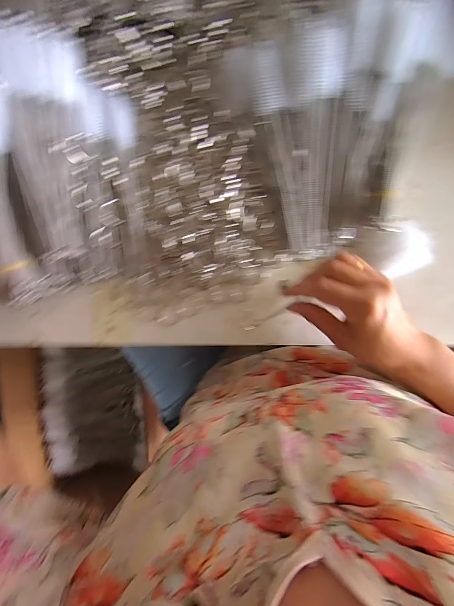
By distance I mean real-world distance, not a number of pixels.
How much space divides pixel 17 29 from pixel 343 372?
16.68 inches

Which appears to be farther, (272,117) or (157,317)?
(157,317)

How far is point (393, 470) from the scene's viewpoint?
17.1cm

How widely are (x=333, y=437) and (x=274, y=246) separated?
19.9cm

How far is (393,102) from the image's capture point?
0.924 feet

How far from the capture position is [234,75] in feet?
0.970

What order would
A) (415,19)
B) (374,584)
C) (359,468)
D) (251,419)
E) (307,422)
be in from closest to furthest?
1. (374,584)
2. (359,468)
3. (307,422)
4. (251,419)
5. (415,19)

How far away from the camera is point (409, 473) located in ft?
0.555

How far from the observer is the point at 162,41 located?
303 mm

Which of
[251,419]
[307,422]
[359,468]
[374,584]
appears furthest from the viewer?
[251,419]

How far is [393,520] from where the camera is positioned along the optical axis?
150 mm

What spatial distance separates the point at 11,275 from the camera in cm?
31.7

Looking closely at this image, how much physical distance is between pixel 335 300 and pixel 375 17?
24.6 centimetres

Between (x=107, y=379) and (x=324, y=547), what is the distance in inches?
32.43

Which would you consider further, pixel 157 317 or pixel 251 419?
pixel 157 317

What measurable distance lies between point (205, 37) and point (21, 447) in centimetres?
85.6

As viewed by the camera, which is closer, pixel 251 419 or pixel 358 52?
pixel 251 419

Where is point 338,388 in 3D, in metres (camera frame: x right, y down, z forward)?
(0.085, 0.065, 0.228)

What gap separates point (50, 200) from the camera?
304 millimetres

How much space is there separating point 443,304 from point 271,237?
0.696 feet

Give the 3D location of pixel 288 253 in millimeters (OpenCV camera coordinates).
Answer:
(66, -53, 325)

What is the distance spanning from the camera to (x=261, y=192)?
12.47 inches

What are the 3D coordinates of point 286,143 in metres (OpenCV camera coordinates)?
(0.059, -0.159, 0.300)
